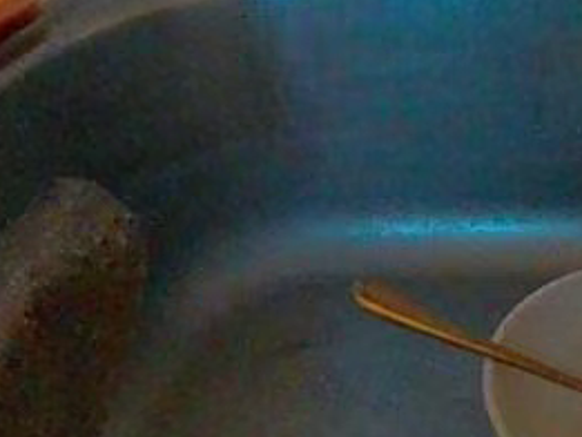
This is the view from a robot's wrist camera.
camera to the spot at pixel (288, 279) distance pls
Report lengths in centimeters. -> around 49.2cm
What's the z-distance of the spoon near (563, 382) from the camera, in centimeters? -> around 34.0cm
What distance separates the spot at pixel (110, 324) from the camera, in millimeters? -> around 91mm
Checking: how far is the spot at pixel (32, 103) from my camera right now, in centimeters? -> around 40.4cm
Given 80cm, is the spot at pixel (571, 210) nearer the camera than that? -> yes
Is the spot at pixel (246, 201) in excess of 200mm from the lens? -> yes
